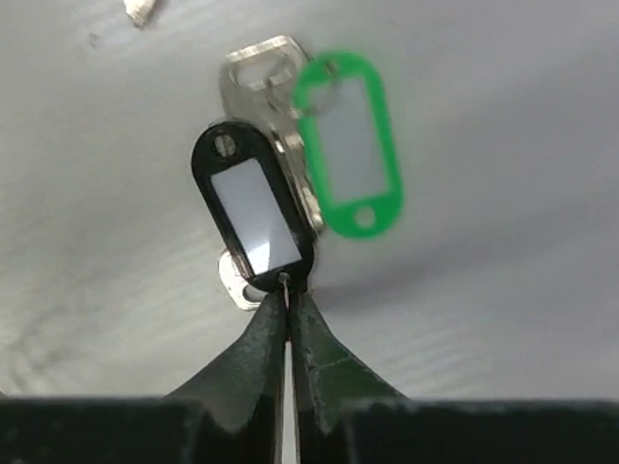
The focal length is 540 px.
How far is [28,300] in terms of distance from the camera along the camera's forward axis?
0.161 metres

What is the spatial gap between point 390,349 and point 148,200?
0.081 metres

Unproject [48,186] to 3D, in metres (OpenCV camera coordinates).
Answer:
(-0.074, -0.013, 0.150)

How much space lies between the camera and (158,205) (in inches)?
5.82

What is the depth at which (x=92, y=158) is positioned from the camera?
0.146m

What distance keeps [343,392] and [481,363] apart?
85mm

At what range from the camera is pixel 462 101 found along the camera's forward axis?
13.2 centimetres

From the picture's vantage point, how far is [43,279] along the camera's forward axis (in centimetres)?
15.9

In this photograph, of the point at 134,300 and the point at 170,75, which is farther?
the point at 134,300

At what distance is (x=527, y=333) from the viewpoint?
148 mm

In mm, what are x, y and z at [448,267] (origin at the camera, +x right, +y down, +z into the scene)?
(37, 10, 145)

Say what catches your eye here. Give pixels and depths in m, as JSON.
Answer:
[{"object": "black tag", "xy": [252, 207], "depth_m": 0.142}, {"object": "silver key", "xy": [263, 65], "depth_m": 0.134}, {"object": "green tag", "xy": [348, 145], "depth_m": 0.138}]

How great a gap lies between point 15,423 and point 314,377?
5.9 centimetres

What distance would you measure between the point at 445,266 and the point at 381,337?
0.028 metres

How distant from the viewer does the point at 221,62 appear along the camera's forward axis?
13.5cm

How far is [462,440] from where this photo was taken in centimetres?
3.3
